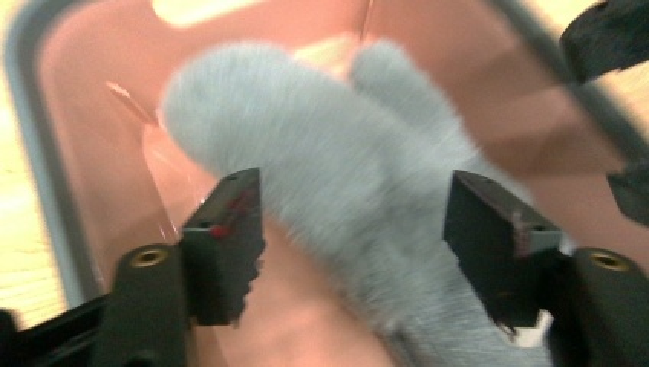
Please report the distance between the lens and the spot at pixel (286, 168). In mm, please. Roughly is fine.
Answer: Roughly 104 mm from the viewpoint.
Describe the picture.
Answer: A fuzzy grey mitten lies in a reddish bin with a dark grey rim, with black gripper jaws in the foreground.
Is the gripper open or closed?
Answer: The gripper is open, with a wide gap between its jaws.
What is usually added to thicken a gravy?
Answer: Flour or cornstarch
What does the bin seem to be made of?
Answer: It looks like it is made of plastic.
